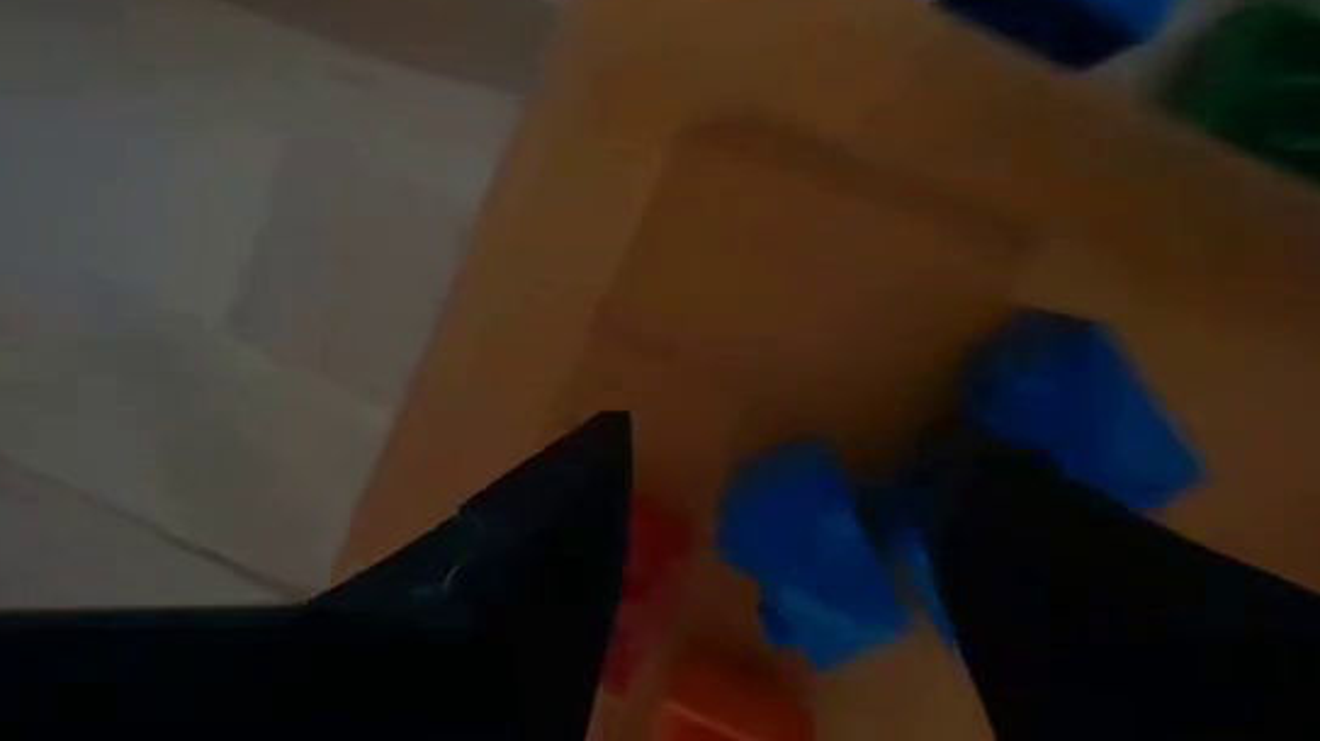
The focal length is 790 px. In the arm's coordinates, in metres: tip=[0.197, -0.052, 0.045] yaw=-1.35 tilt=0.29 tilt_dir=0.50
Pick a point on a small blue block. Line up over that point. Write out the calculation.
Small blue block: pixel (810, 555)
Going straight down, the gripper lands at: (779, 372)
Error right in the picture ~ 0.005 m
Error up in the picture ~ -0.026 m
Picture right, in the arm's axes = (cos(yaw), sin(yaw)) = (cos(-1.35), sin(-1.35)) = (0.219, -0.976)
Picture up, in the arm's axes = (-sin(yaw), cos(yaw)) = (0.976, 0.219)
Move = error right * picture right + error up * picture up = 0.005 * (0.219, -0.976) + (-0.026) * (0.976, 0.219) = (-0.024, -0.011) m
New position = tip + move = (0.197, -0.052) + (-0.024, -0.011) = (0.173, -0.063) m
Length of the move = sqrt((-0.024)**2 + (-0.011)**2) = 0.026 m
Lined up before moving (within 0.02 m)? 0.026 >= 0.02, so no
